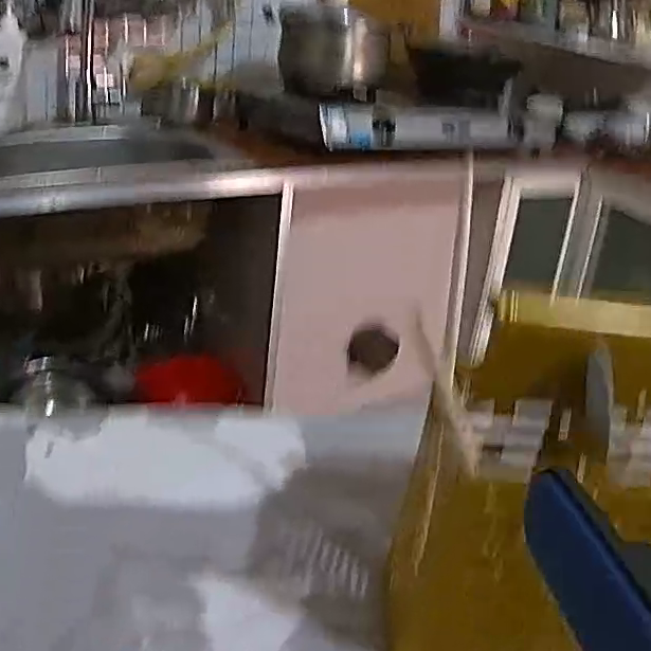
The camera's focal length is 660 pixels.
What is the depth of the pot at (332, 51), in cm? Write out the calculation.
Physical size ~ 22.8 cm
Edge pixels: (279, 43), (389, 43)
Size in the image = 389 - 279 = 110 px
Distance from the camera = focal length * physical size / size in the image = 660 * 22.8 / 110 = 136.8 cm
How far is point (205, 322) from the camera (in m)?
1.448
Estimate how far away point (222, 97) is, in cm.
146.0
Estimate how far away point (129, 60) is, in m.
1.391
